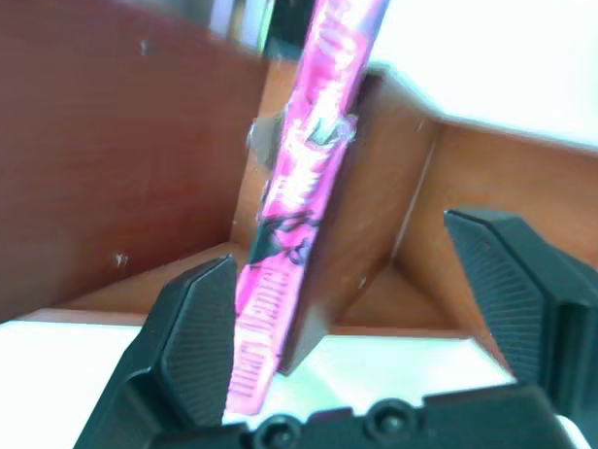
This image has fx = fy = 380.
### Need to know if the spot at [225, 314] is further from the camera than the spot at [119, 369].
yes

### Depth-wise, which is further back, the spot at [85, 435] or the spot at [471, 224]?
spot at [471, 224]

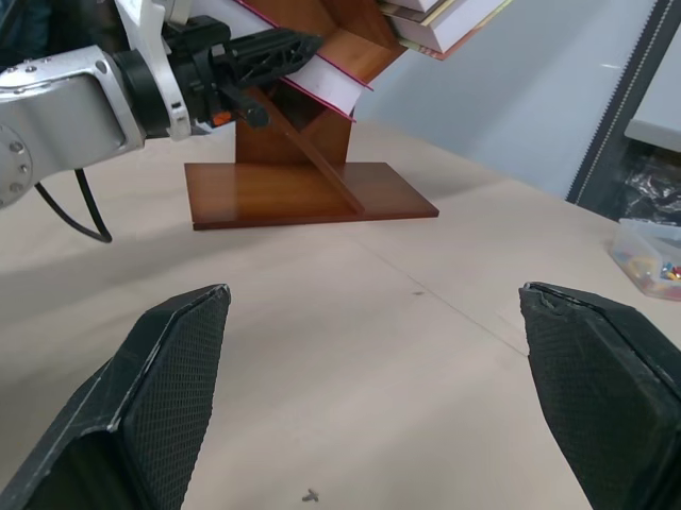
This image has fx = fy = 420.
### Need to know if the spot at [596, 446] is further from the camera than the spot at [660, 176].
no

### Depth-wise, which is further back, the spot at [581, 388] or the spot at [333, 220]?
spot at [333, 220]

